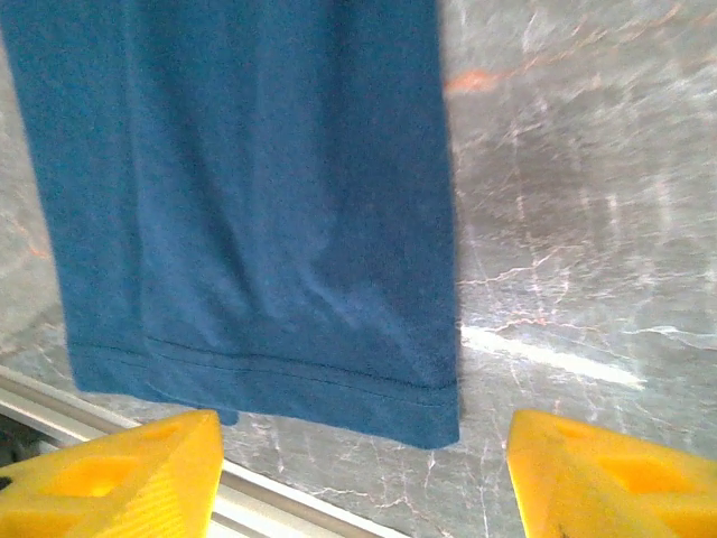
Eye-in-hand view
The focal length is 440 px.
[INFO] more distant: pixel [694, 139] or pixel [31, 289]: Pixel [31, 289]
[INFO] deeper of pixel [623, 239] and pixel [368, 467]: Pixel [368, 467]
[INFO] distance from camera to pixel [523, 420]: 3.4in
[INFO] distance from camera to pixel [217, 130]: 6.7in
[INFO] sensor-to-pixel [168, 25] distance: 6.5in
